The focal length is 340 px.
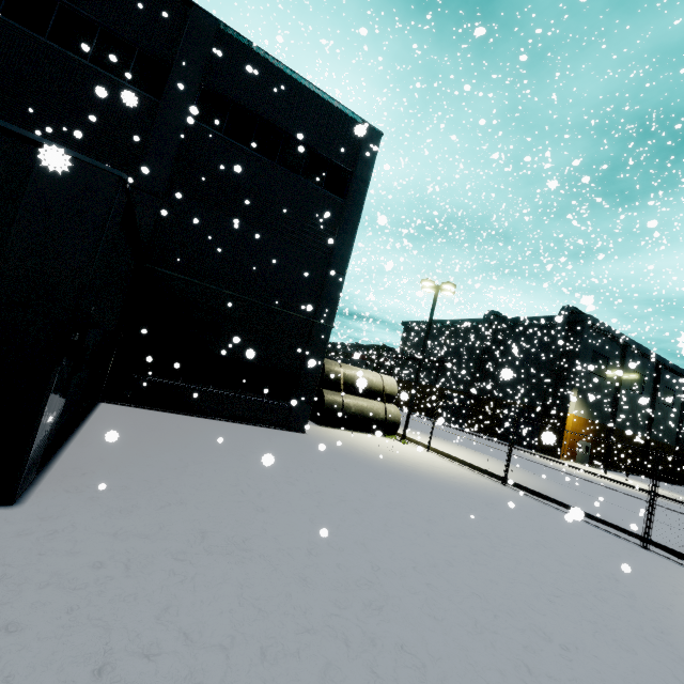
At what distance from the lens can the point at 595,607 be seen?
6.14 meters

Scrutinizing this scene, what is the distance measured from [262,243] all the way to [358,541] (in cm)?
1199

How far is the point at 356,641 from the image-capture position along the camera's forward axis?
12.8 feet

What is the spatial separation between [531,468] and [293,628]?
84.8 ft

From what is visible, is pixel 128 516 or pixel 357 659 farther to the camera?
pixel 128 516

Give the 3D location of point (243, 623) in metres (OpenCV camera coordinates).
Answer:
(-1.08, 3.07, 3.73)

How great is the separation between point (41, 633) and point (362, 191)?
676 inches

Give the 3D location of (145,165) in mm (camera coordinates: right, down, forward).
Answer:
(-7047, -6356, 12289)

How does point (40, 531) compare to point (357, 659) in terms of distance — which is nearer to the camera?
point (357, 659)

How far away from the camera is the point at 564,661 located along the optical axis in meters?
4.47

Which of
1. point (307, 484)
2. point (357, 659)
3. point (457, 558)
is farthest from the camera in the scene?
point (307, 484)

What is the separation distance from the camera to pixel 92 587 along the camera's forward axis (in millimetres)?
3723

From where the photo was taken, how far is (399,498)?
9562 mm

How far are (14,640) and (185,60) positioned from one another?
16669 millimetres

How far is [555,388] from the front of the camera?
126ft

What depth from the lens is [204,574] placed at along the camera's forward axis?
4.38 meters

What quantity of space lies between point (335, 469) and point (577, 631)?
679cm

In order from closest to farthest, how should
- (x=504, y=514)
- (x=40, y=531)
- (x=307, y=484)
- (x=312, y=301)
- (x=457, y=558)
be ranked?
1. (x=40, y=531)
2. (x=457, y=558)
3. (x=307, y=484)
4. (x=504, y=514)
5. (x=312, y=301)

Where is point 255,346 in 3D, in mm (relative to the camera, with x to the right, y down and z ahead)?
(-3665, 205, 14570)

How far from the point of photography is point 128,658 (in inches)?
119

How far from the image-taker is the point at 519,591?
6.02 metres

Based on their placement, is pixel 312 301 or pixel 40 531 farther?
pixel 312 301

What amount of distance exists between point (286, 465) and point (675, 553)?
12.8 meters
